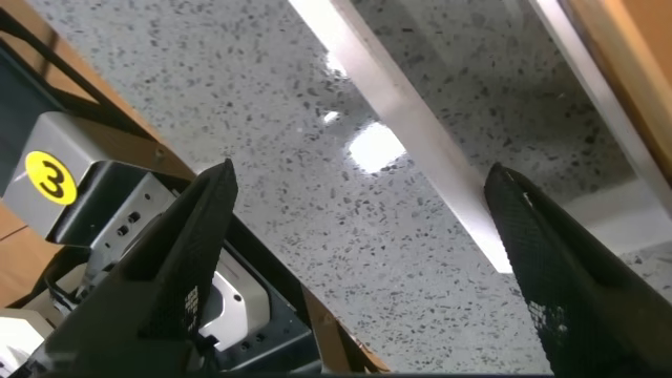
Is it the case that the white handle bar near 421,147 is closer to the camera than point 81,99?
Yes
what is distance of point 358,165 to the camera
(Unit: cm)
16.6
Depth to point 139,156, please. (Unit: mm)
287
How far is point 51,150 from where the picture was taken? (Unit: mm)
269
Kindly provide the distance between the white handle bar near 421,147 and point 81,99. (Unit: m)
0.293
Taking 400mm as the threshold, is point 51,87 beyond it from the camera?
No
